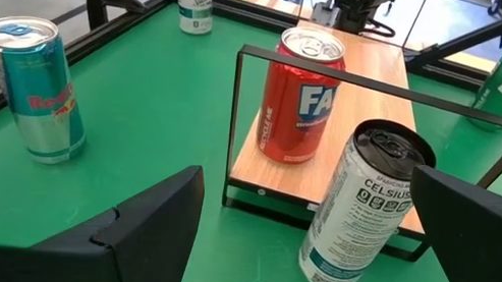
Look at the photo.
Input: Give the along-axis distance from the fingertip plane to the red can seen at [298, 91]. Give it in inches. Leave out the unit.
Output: 6.4
